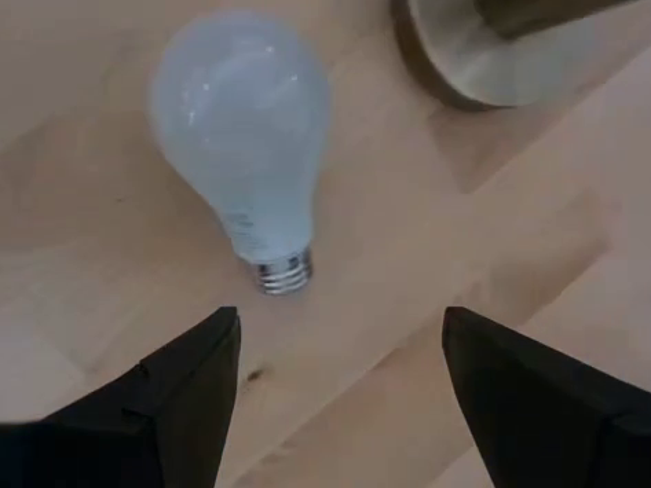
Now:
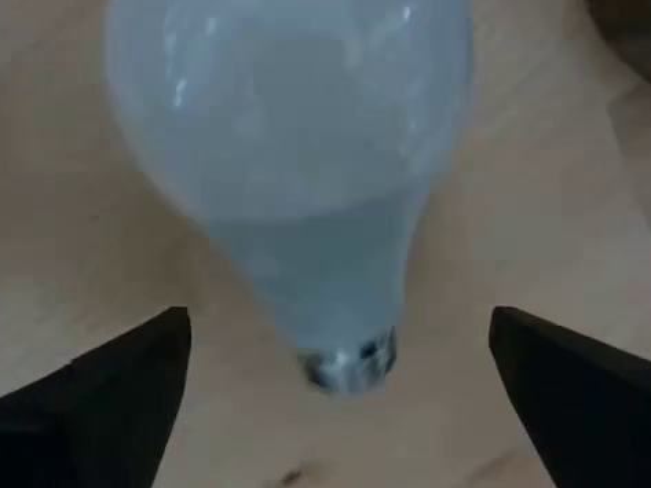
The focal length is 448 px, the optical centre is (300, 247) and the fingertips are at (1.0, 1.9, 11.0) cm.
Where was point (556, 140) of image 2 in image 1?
[397, 141]
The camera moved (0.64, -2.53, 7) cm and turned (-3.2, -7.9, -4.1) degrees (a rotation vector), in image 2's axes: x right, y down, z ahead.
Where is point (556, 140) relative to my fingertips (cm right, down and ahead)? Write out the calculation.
Match in image 1: (397, 141)
Lens distortion: small
With the camera's turn undone = (397, 141) rotated by (3.2, 7.9, 4.1) degrees = (475, 119)
Disparity in x = 475 - 556 = -81 px
Pixels from centre = 475 - 300 = 175 px
Depth = (focal length · move right - pixels from centre · move ahead) / disparity = (448 · 0.64 - 175 · 7) / (-81) = (286.72 - 1225) / (-81) = -938.28 / (-81) = 11.6 cm
Right of the camera = (x - centre x) · depth / focal length = (556 - 300) · 11.6 / 448 = 6.6 cm
Down from the camera = (y - centre y) · depth / focal length = (140 - 247) · 11.6 / 448 = -2.8 cm
From the fingertips = (right, down, depth) - fingertips = (6.6, -2.8, 11.6) - (1.0, 1.9, 11.0) = (5.6, -4.7, 0.6) cm
Would the fingertips close on that exact spot? no
